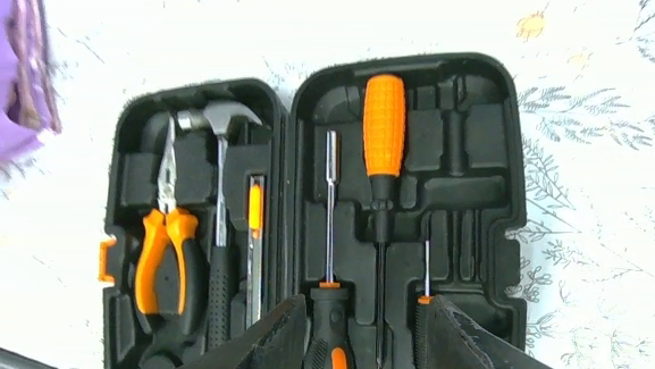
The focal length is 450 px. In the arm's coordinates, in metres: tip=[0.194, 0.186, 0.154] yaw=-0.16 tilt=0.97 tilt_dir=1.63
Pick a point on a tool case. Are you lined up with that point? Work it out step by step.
Tool case: at (460, 183)
Spot straight below the gripper: (437, 292)
Gap right in the image ~ 0.017 m
Gap up in the image ~ 0.070 m
Image right, in the arm's axes = (cos(yaw), sin(yaw)) = (cos(-0.16), sin(-0.16)) = (0.987, -0.159)
Image up, in the arm's axes = (-sin(yaw), cos(yaw)) = (0.159, 0.987)
Move = gap right * image right + gap up * image up = 0.017 * (0.987, -0.159) + 0.070 * (0.159, 0.987) = (0.028, 0.066) m
New position = tip + move = (0.194, 0.186) + (0.028, 0.066) = (0.222, 0.252) m
Distance to move = sqrt(0.028**2 + 0.066**2) = 0.072 m
Lined up (within 0.02 m)? 0.072 >= 0.02, so no
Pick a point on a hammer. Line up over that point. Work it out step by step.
Hammer: at (218, 115)
Spot straight below the gripper: (437, 292)
Gap right in the image ~ -0.152 m
Gap up in the image ~ 0.127 m
Image right, in the arm's axes = (cos(yaw), sin(yaw)) = (cos(-0.16), sin(-0.16)) = (0.987, -0.159)
Image up, in the arm's axes = (-sin(yaw), cos(yaw)) = (0.159, 0.987)
Move = gap right * image right + gap up * image up = -0.152 * (0.987, -0.159) + 0.127 * (0.159, 0.987) = (-0.130, 0.150) m
New position = tip + move = (0.194, 0.186) + (-0.130, 0.150) = (0.064, 0.336) m
Distance to move = sqrt((-0.130)**2 + 0.150**2) = 0.198 m
Lined up already (within 0.02 m)? 0.198 >= 0.02, so no
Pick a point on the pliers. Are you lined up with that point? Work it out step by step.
Pliers: at (167, 224)
Spot straight below the gripper: (437, 292)
Gap right in the image ~ -0.193 m
Gap up in the image ~ 0.049 m
Image right, in the arm's axes = (cos(yaw), sin(yaw)) = (cos(-0.16), sin(-0.16)) = (0.987, -0.159)
Image up, in the arm's axes = (-sin(yaw), cos(yaw)) = (0.159, 0.987)
Move = gap right * image right + gap up * image up = -0.193 * (0.987, -0.159) + 0.049 * (0.159, 0.987) = (-0.183, 0.079) m
New position = tip + move = (0.194, 0.186) + (-0.183, 0.079) = (0.011, 0.265) m
Distance to move = sqrt((-0.183)**2 + 0.079**2) = 0.199 m
Lined up (within 0.02 m)? 0.199 >= 0.02, so no
